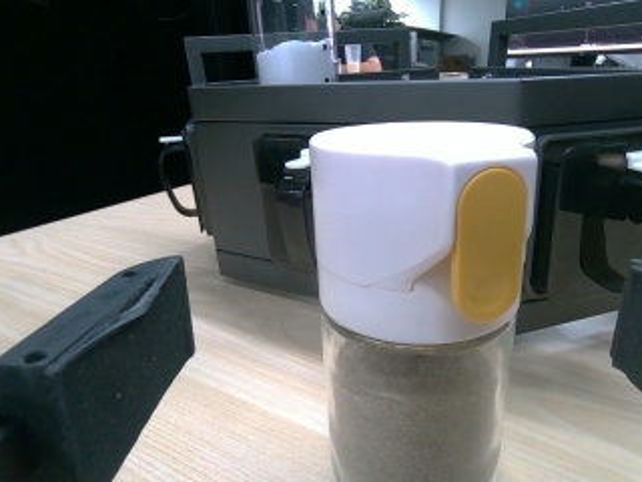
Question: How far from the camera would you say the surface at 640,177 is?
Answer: 179 millimetres.

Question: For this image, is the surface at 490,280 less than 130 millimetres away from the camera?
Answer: Yes.

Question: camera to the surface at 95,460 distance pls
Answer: 64 millimetres.

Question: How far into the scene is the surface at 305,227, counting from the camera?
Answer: 231 millimetres.

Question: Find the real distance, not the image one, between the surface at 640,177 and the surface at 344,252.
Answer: 155 millimetres.

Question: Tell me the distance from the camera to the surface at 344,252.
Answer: 110 millimetres.

